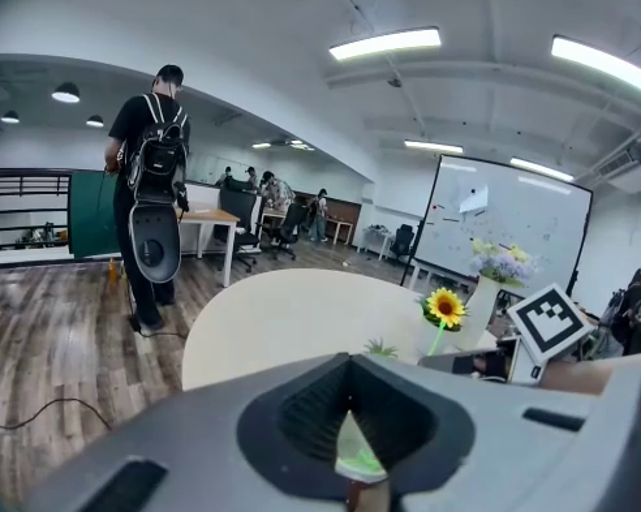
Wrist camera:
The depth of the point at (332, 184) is 5.0 m.
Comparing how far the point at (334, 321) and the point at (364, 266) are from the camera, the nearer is the point at (334, 321).
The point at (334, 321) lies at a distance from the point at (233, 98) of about 3.0 m.
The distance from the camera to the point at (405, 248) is 4.4 m.
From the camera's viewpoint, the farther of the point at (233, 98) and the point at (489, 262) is the point at (233, 98).
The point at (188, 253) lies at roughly 2.4 m from the camera.
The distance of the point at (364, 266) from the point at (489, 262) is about 3.5 m.
